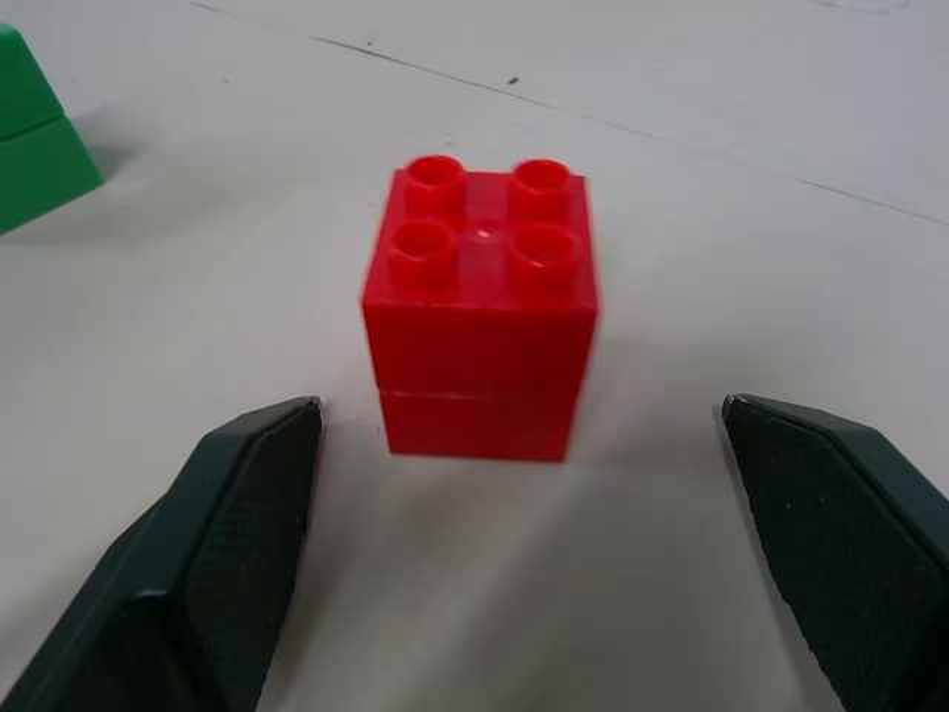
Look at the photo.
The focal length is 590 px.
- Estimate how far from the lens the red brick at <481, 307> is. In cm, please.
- 7.8 cm
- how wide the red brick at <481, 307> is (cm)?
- 3.1 cm
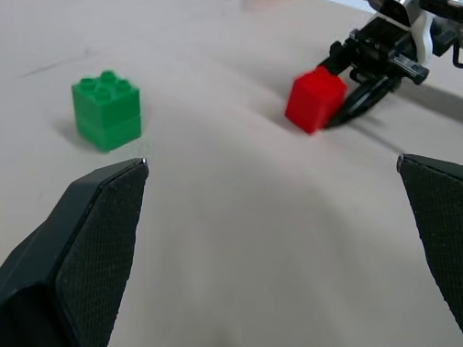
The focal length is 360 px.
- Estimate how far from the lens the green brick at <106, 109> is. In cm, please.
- 22.3 cm
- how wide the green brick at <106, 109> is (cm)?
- 4.3 cm
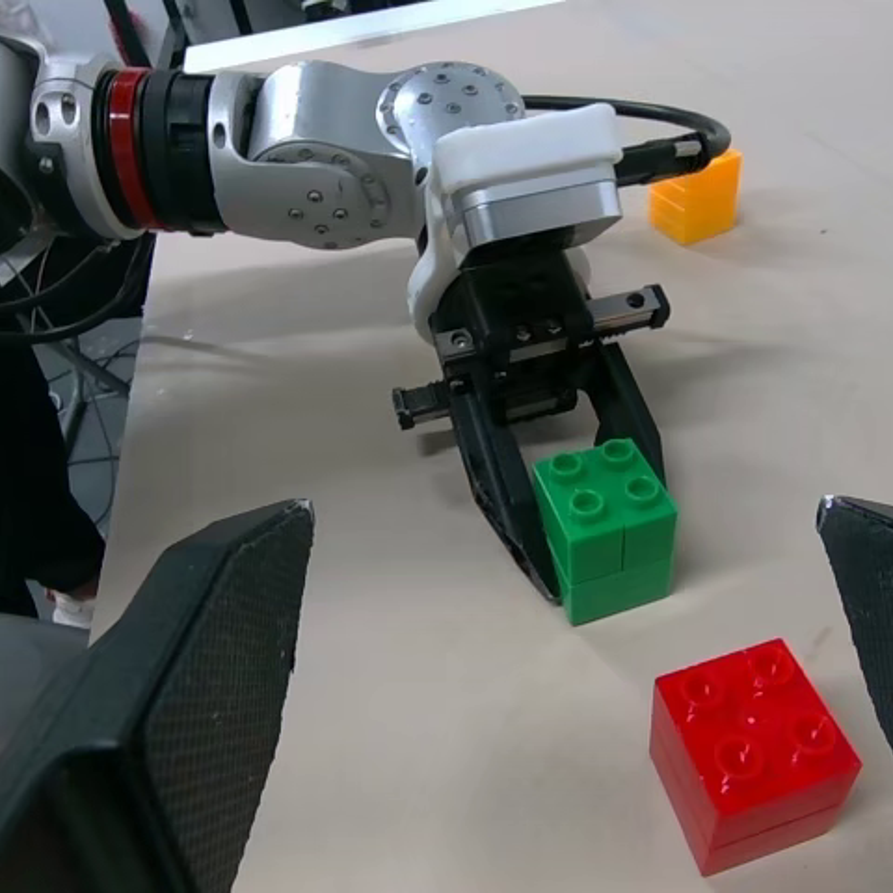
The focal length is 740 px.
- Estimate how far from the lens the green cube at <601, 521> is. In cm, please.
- 19.5 cm
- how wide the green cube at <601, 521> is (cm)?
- 3.7 cm
